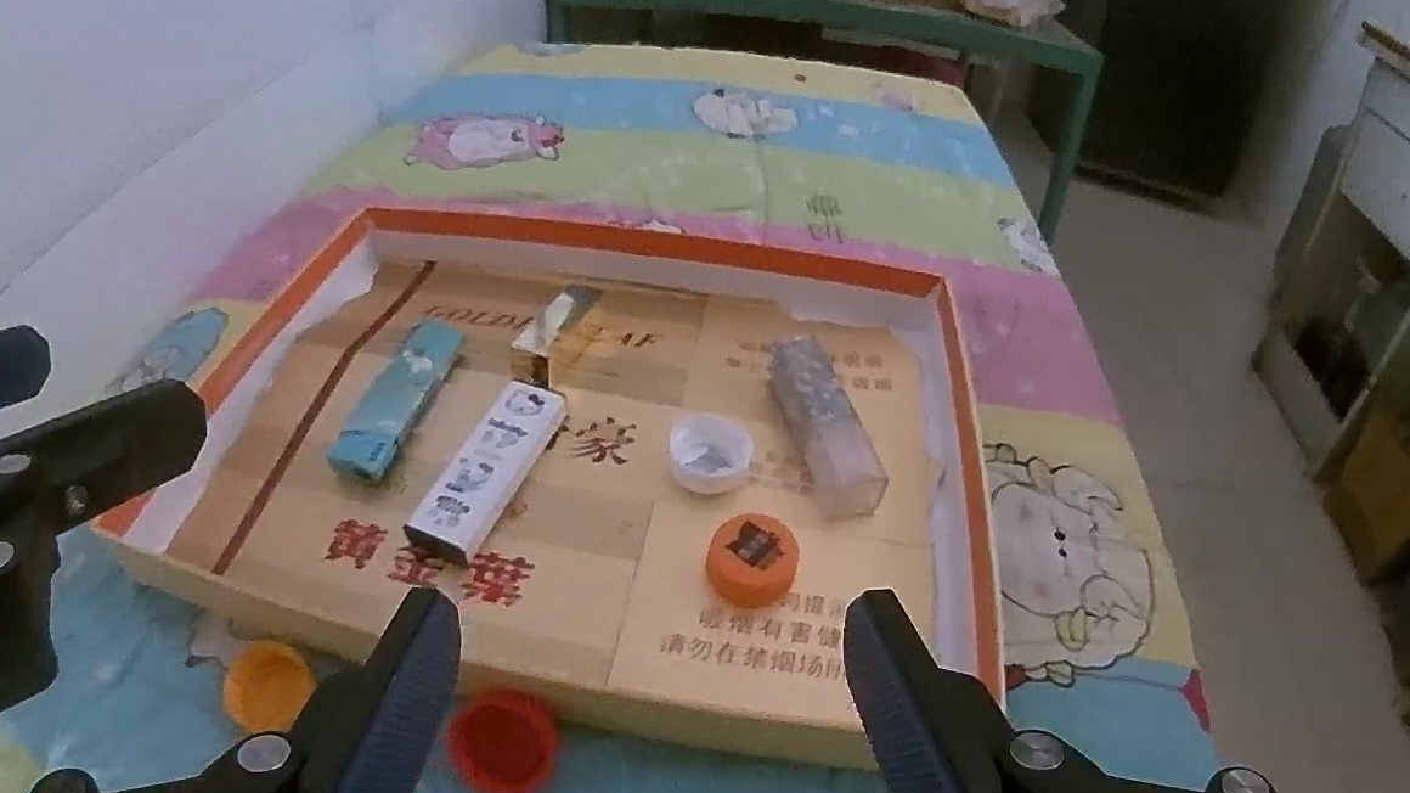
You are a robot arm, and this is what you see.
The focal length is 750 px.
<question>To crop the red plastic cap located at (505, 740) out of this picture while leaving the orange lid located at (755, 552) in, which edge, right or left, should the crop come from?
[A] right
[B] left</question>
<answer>B</answer>
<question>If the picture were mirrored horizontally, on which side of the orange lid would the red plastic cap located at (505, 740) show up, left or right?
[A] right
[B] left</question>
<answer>A</answer>
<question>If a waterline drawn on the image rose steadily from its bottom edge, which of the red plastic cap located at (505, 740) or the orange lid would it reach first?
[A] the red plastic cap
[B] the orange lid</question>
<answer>A</answer>
